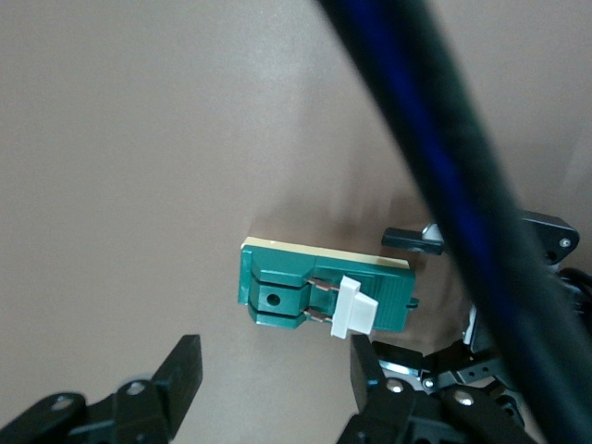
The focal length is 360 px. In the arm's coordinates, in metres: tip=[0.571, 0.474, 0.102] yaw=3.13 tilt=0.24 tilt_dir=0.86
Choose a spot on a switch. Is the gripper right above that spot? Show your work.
Switch: at (325, 296)
Where the gripper would land: (295, 290)
Offset right in the picture: about 0.017 m
Offset up in the picture: about -0.012 m
Picture right, in the arm's axes = (cos(yaw), sin(yaw)) = (cos(3.13), sin(3.13)) = (-1.000, 0.012)
Picture up, in the arm's axes = (-sin(yaw), cos(yaw)) = (-0.012, -1.000)
Move = offset right * picture right + offset up * picture up = 0.017 * (-1.000, 0.012) + (-0.012) * (-0.012, -1.000) = (-0.017, 0.012) m
Target = tip + move = (0.571, 0.474) + (-0.017, 0.012) = (0.554, 0.486) m
Distance to move = sqrt((-0.017)^2 + 0.012^2) = 0.021 m
Lined up (within 0.02 m)? 0.021 >= 0.02, so no
